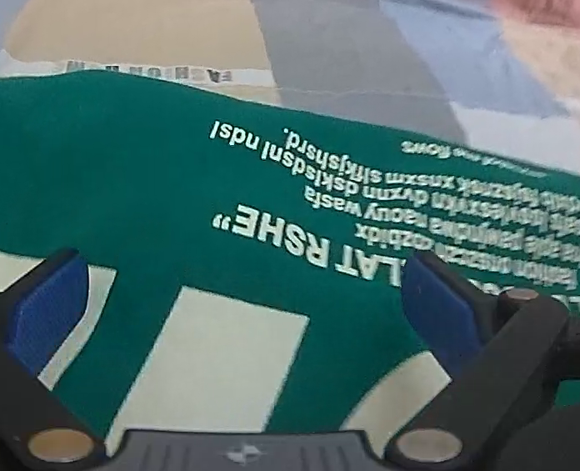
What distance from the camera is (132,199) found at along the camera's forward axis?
169 mm

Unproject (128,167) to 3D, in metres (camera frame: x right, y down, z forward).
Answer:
(-0.046, -0.019, 0.174)

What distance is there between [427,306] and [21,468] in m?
0.097

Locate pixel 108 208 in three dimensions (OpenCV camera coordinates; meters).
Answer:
(-0.050, -0.007, 0.166)

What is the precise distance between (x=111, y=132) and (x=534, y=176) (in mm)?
145

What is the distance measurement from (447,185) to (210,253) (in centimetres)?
8.5

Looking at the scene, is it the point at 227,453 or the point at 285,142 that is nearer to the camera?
the point at 227,453

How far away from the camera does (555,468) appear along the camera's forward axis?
60mm

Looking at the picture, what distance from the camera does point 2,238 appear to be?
0.514ft

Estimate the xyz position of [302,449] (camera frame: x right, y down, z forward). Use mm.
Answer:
(2, 24, 66)

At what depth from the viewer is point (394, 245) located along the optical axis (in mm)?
185

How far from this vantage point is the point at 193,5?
59.9 cm

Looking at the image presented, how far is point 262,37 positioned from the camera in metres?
0.585

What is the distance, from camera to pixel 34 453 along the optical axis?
0.062 metres

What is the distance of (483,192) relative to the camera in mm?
204

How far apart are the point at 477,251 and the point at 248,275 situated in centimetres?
7.7

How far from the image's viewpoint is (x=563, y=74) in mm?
696

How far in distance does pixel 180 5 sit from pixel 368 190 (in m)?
0.474

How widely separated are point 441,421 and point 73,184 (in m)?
0.130

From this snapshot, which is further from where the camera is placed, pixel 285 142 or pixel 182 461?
pixel 285 142
